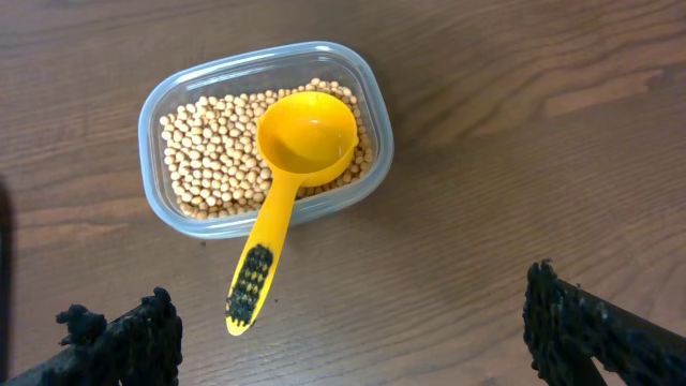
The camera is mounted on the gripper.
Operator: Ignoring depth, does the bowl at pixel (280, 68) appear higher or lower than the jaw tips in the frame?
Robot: higher
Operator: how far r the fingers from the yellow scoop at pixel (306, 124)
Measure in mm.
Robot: approx. 174 mm
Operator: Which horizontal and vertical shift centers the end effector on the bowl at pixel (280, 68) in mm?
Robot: 43 mm left; 48 mm up
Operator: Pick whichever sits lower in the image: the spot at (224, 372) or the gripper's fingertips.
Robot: the spot at (224, 372)
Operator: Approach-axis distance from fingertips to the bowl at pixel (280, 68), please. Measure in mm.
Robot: approx. 188 mm
